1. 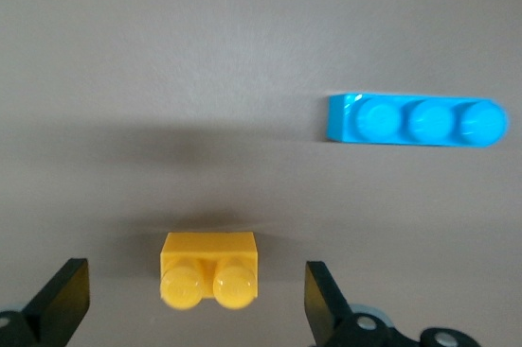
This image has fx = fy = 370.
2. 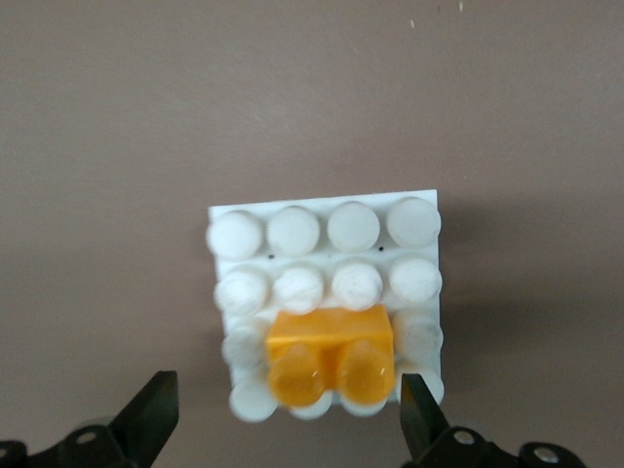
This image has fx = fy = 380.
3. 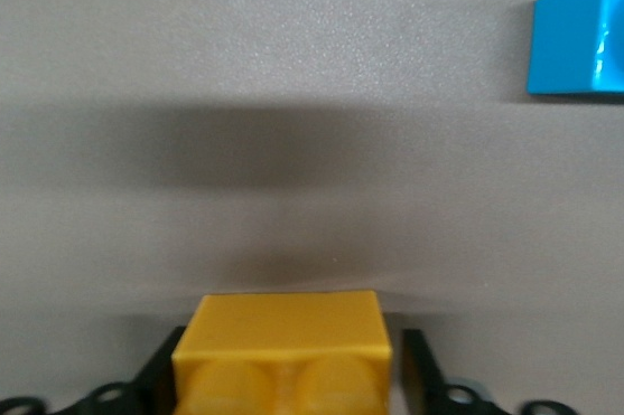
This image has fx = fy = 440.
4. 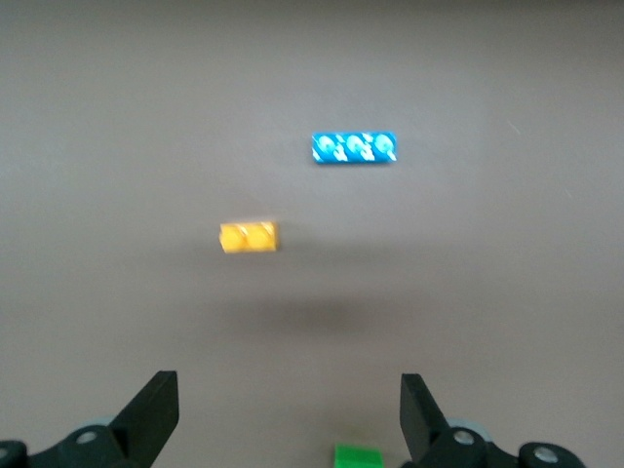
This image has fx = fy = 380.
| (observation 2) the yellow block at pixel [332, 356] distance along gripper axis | 2 cm |
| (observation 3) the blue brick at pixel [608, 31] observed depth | 11 cm |
